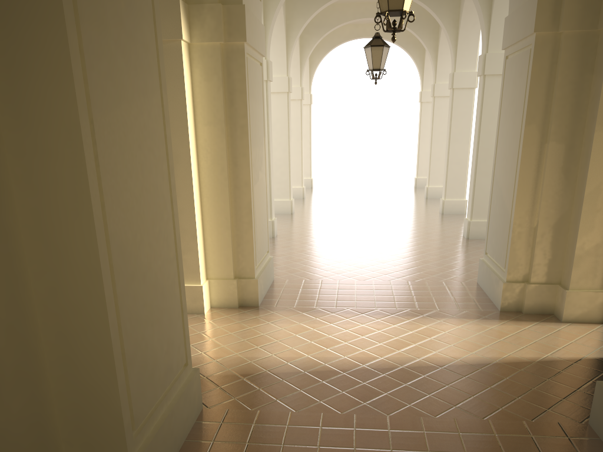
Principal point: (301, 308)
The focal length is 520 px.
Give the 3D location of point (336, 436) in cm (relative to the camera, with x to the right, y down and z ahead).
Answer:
(30, 110, 443)

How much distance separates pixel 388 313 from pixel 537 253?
2169 mm

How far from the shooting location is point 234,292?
25.0 ft

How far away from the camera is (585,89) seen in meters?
6.32

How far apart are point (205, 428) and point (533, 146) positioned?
17.8 ft

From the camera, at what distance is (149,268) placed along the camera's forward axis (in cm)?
370

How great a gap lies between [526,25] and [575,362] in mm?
4266

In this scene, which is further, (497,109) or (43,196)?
(497,109)

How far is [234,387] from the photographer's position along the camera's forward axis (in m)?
5.30

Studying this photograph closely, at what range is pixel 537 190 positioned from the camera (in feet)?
22.5

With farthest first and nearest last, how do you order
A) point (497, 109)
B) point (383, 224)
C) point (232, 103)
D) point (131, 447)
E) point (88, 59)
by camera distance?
point (383, 224)
point (497, 109)
point (232, 103)
point (131, 447)
point (88, 59)

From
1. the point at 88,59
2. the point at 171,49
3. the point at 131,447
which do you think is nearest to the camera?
the point at 88,59

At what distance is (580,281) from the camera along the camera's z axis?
6790 millimetres

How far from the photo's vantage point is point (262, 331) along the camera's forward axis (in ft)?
22.3

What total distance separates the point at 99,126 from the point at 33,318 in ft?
3.93

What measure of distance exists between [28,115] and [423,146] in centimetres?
2172

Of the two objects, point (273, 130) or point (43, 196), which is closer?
point (43, 196)

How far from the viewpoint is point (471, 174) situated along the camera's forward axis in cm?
1202

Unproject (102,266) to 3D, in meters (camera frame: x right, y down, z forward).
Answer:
(-1.16, -0.24, 3.01)

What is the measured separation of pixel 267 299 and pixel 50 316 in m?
5.02

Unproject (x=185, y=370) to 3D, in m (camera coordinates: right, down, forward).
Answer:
(-1.02, 0.55, 4.55)

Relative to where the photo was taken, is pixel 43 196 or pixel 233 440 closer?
pixel 43 196

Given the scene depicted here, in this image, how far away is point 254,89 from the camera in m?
7.35
